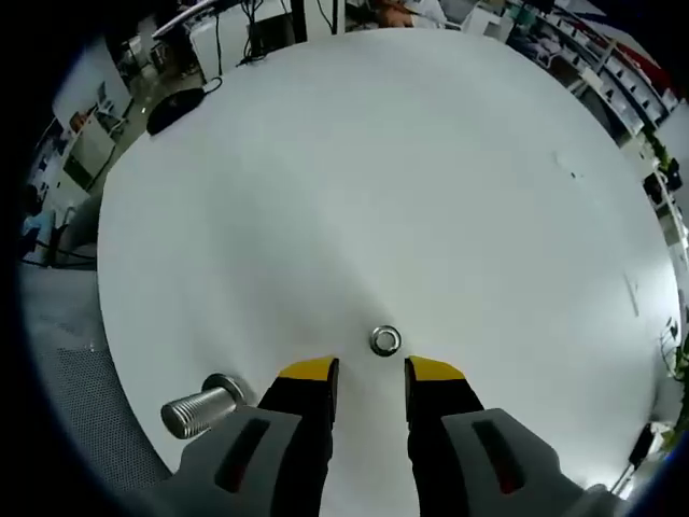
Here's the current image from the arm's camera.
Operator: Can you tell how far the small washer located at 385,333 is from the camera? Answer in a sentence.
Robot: The depth is 14cm.
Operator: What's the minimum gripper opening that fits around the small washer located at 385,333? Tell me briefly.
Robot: Around 2cm, I'd say.
